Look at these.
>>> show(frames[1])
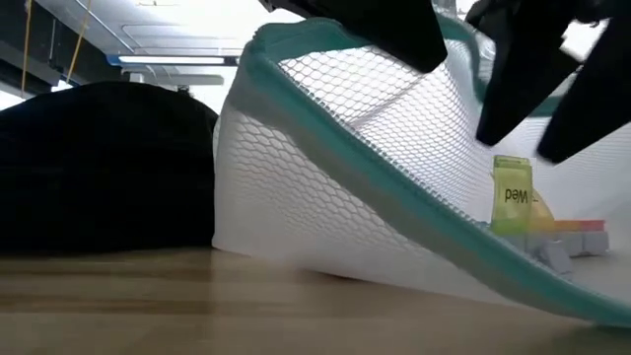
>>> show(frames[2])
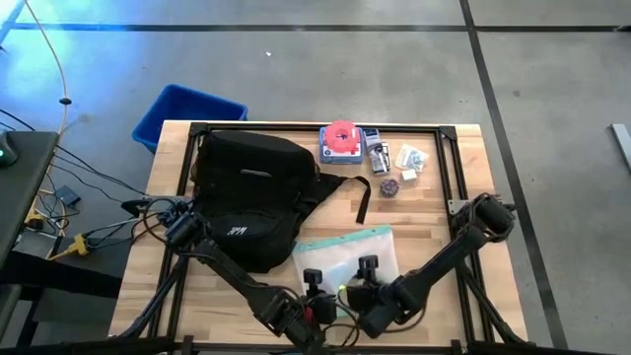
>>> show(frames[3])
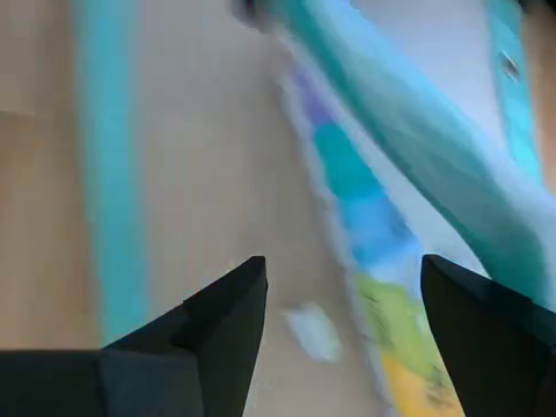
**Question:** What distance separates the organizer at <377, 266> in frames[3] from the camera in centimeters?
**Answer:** 17.2 centimeters

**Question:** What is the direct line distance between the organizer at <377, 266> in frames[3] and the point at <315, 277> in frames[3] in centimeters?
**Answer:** 3.0 centimeters

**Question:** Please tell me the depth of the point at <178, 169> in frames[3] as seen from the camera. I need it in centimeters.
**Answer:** 15.8 centimeters

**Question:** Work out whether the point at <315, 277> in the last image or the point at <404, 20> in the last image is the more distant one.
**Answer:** The point at <404, 20> in the last image

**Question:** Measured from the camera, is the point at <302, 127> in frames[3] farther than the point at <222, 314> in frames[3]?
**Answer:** Yep

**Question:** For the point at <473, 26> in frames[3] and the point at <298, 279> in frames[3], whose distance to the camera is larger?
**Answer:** The point at <473, 26> in frames[3]

